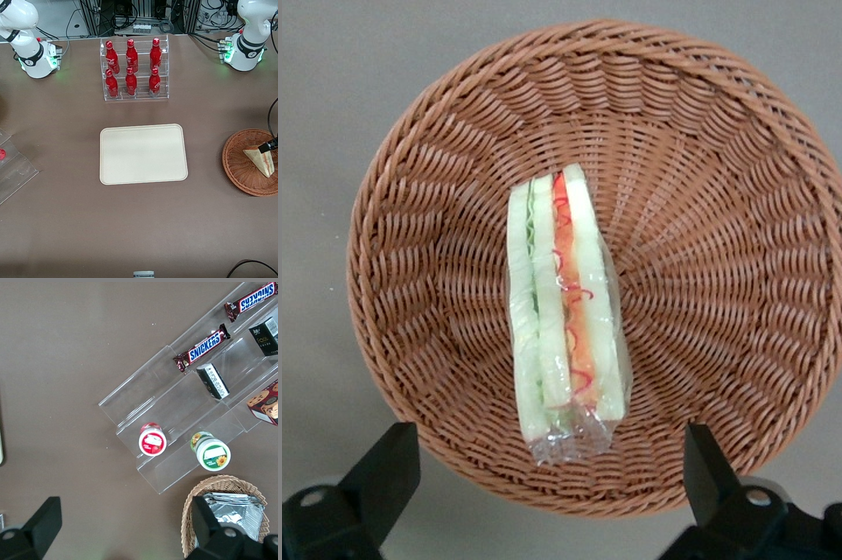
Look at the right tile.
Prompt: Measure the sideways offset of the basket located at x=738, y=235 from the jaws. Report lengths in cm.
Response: Right: 10.7 cm.

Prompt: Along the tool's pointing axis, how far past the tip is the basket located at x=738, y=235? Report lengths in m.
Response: 0.131 m.

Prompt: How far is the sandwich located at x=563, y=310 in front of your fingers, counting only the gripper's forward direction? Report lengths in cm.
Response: 5.8 cm.

